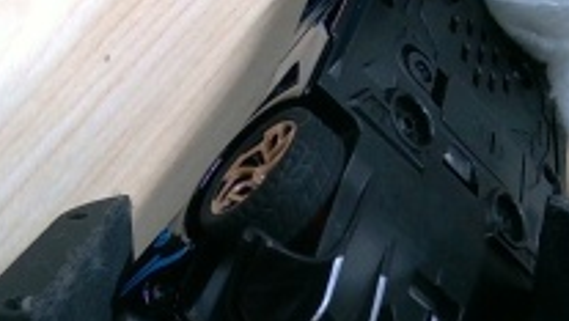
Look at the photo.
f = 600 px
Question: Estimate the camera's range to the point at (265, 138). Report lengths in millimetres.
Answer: 83 mm

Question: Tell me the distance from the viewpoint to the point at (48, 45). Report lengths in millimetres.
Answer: 129 mm

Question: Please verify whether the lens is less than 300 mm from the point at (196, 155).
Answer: Yes

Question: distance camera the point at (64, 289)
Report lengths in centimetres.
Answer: 6.8 cm

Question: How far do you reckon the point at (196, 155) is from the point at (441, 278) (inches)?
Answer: 2.6 in

